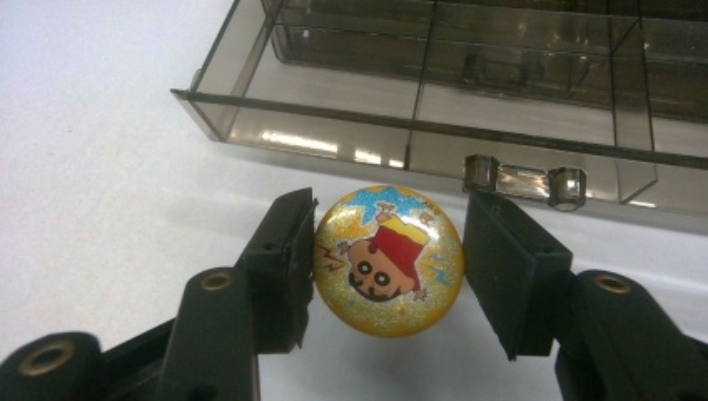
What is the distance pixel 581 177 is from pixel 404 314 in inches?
2.67

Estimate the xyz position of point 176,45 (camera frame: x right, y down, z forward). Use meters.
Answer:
(-0.108, -0.094, 0.219)

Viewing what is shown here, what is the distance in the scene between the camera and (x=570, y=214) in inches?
6.00

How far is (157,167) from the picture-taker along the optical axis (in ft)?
0.579

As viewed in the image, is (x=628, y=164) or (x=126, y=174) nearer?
(x=628, y=164)

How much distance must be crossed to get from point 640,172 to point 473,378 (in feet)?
0.275

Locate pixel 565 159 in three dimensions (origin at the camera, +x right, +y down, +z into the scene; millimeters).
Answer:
(60, -12, 103)

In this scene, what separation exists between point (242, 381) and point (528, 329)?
5.6cm

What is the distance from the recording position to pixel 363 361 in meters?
0.131

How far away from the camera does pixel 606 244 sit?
0.145 m

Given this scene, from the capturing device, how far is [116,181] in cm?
17.4

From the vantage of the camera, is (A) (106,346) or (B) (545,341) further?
(A) (106,346)

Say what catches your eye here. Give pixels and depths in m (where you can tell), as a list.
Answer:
- round glittery yellow badge (388, 261): 0.085 m
- small clear clasp (521, 177)

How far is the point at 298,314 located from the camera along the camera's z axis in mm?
78

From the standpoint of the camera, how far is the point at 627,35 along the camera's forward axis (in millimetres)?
139

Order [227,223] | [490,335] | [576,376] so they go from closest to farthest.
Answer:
[576,376]
[490,335]
[227,223]

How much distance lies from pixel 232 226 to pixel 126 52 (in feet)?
0.477

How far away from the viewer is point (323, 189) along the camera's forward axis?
165 millimetres
